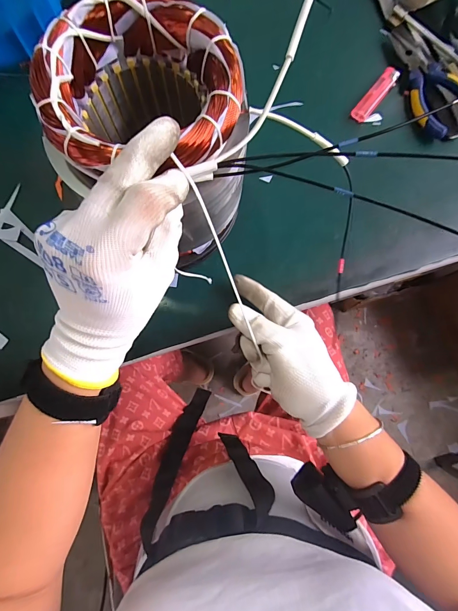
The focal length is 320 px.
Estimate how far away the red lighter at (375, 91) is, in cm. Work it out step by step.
Edge pixels: (397, 70), (355, 121)
Real span ≈ 8.1 cm
Span in the image = √((397 - 355)² + (121 - 70)²) = 66 px
Distance from the camera = focal length · real span / span in the image = 320 · 8.1 / 66 = 39.3 cm
